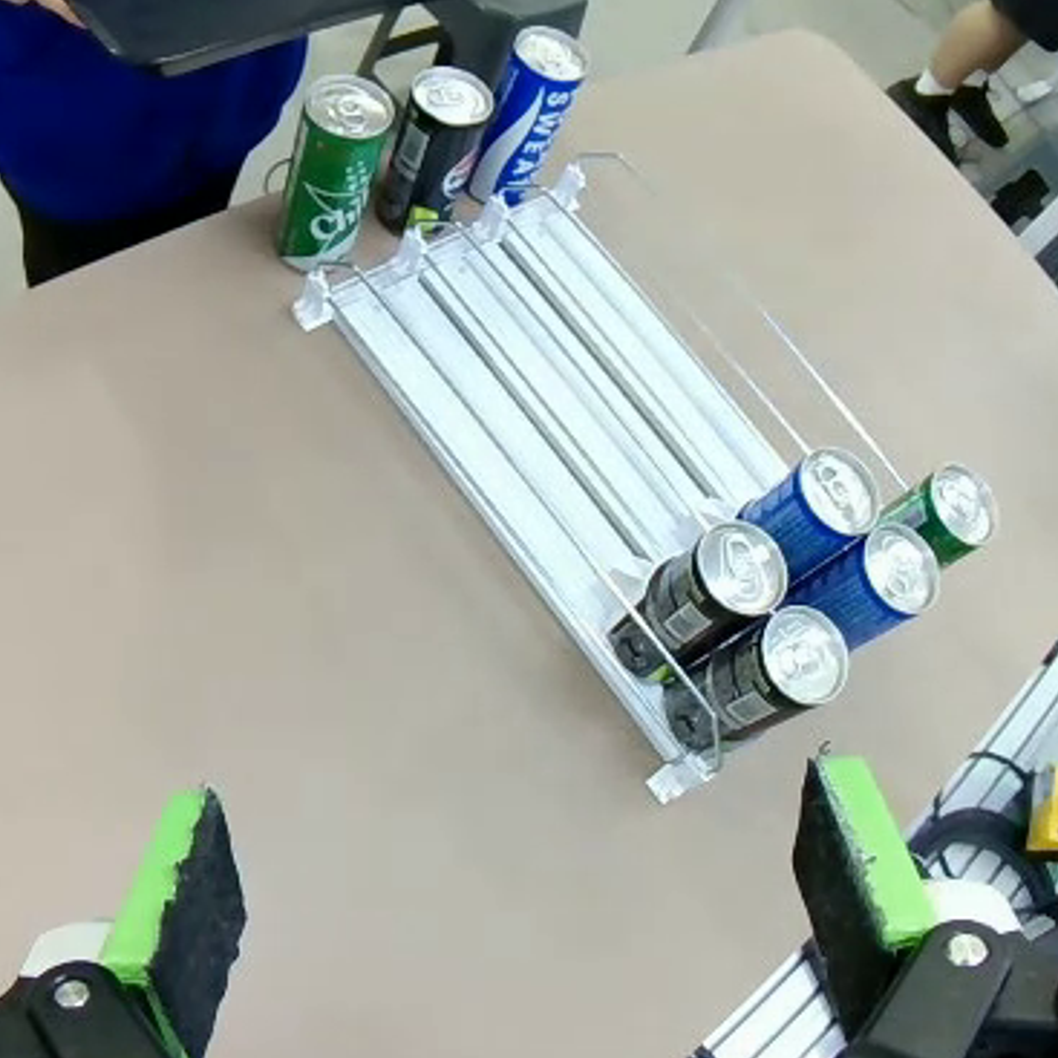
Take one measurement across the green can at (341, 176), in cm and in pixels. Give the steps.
Real span: about 4.8 cm
Endpoints: (292, 161), (369, 185)
Span in pixels = sqrt((369 - 292)^2 + (185 - 161)^2) = 81 px
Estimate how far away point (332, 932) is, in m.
0.51
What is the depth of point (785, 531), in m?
0.55
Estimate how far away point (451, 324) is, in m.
0.68
